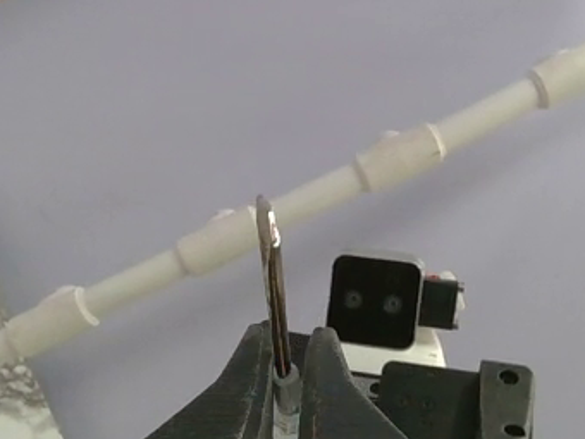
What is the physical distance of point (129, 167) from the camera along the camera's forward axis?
0.802 meters

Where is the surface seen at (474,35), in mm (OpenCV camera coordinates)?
(208, -210, 771)

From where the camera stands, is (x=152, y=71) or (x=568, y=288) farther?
(x=152, y=71)

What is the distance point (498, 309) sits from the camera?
73.4 centimetres

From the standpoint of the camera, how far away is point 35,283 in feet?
2.623

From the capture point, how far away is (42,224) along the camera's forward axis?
806mm

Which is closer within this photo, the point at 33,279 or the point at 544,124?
the point at 544,124

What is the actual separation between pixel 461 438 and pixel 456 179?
0.536m

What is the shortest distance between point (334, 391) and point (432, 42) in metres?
0.729

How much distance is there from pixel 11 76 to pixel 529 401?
761 mm

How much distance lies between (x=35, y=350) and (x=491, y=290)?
0.470 metres

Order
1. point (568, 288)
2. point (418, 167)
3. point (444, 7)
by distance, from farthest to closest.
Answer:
1. point (444, 7)
2. point (568, 288)
3. point (418, 167)

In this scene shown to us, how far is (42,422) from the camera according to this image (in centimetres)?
72.2

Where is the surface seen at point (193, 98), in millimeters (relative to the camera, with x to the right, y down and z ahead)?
(-114, -139, 801)

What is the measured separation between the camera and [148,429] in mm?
768

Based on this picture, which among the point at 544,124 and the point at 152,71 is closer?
the point at 544,124

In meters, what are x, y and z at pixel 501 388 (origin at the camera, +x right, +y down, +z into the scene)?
(0.080, 0.064, 0.250)

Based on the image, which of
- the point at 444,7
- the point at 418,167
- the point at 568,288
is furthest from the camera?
the point at 444,7

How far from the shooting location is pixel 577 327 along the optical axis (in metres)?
0.723

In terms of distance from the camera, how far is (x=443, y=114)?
766 millimetres

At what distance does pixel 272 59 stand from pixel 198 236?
0.342 m

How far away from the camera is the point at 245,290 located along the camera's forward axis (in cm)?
77.2

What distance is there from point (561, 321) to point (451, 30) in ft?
1.152
